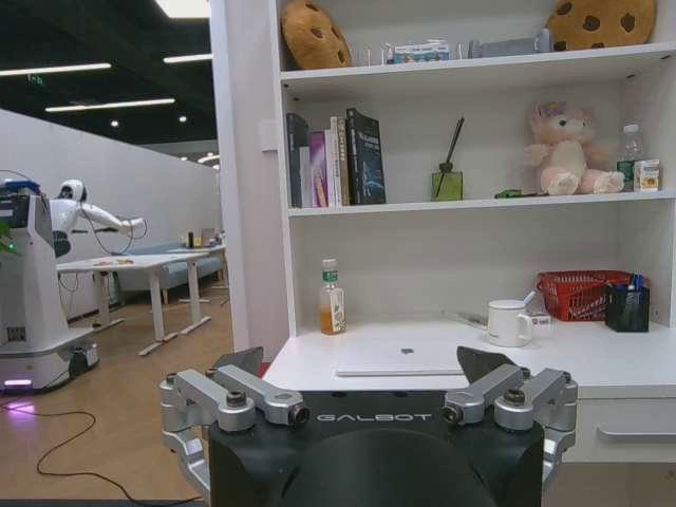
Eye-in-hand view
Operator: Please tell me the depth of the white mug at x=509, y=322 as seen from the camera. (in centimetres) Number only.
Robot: 95.9
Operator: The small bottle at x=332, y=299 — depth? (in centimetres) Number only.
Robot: 112.3
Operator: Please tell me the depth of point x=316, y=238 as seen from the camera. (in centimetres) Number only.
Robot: 134.1
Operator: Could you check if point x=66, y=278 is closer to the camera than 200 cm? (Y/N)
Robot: N.
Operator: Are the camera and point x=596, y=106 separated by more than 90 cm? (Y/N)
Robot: Y.
